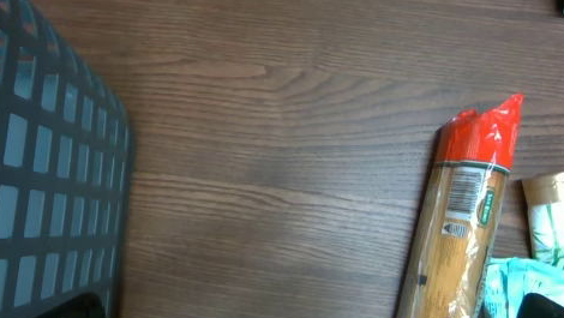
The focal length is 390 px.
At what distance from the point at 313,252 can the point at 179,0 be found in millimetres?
297

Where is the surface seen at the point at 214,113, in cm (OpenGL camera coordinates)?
(-6.7, 4.5, -39.9)

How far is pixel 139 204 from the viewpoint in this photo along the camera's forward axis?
0.387 meters

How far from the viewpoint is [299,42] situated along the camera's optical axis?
40.8 centimetres

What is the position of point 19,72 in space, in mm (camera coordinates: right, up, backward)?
(-134, 44, -208)

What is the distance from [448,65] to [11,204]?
381 millimetres

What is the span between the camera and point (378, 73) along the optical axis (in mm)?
396

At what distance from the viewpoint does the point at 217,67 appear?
0.408 m

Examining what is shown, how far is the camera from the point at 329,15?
0.412m

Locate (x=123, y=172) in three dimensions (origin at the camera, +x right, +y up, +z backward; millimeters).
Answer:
(-140, -12, -352)

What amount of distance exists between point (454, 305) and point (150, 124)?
32.6 cm

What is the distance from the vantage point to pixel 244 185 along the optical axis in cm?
38.3

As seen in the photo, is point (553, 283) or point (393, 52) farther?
point (393, 52)

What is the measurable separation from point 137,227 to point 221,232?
0.270ft

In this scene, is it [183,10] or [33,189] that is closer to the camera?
[33,189]

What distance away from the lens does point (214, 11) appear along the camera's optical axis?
1.381 ft

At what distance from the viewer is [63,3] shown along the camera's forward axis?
17.08 inches

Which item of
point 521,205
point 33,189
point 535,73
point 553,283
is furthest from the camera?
point 535,73

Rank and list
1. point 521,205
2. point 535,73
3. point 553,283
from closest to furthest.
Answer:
point 553,283, point 521,205, point 535,73

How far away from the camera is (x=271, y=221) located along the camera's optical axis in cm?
37.5

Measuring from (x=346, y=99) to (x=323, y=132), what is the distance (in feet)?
0.137

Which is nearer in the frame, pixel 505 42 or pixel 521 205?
pixel 521 205

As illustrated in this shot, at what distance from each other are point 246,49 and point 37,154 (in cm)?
23.9
